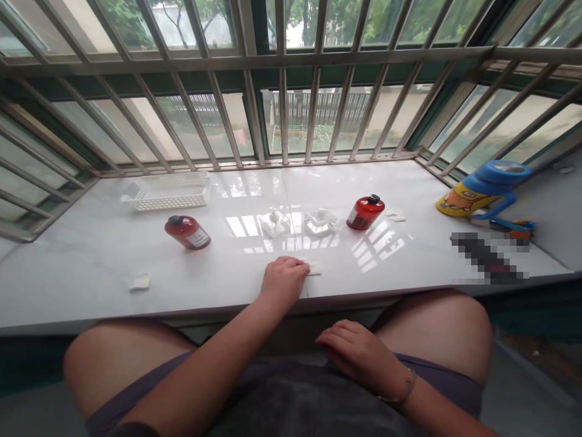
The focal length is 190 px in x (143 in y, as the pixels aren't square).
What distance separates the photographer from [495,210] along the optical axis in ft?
1.718

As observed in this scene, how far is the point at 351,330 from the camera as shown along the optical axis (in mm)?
367

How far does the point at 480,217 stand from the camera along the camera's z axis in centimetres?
56.5

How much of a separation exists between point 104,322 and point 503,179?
1078 millimetres

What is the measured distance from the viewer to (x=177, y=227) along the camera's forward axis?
433 millimetres

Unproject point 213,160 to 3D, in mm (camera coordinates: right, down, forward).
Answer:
(-318, -315, 753)

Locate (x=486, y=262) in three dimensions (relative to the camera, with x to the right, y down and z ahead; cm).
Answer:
(48.2, 14.4, 48.0)

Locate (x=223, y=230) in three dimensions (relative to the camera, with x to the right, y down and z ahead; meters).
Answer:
(-0.641, 0.156, 1.768)

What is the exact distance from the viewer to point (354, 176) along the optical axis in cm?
86.5

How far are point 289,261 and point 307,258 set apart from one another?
7.6 cm

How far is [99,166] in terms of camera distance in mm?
741

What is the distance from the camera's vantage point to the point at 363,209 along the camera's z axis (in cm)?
49.9

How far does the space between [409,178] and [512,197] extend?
0.373 m

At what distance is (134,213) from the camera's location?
2.081 feet

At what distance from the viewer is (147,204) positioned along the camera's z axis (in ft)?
1.957
